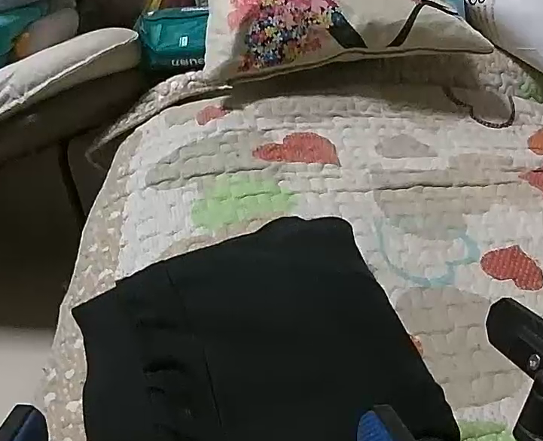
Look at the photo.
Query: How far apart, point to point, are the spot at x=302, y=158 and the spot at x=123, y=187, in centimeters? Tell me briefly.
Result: The real-world distance between the spot at x=302, y=158 and the spot at x=123, y=187 is approximately 19.8 centimeters.
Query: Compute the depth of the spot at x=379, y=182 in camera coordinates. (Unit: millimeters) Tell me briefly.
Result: The spot at x=379, y=182 has a depth from the camera of 471 millimeters.
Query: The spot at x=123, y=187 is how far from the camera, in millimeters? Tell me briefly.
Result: The depth of the spot at x=123, y=187 is 486 millimeters.
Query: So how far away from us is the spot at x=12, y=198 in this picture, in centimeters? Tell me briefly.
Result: Measured from the camera, the spot at x=12, y=198 is 109.4 centimeters away.
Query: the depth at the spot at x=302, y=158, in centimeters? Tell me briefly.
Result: The spot at x=302, y=158 has a depth from the camera of 50.5 centimeters.
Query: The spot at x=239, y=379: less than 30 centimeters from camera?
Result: yep
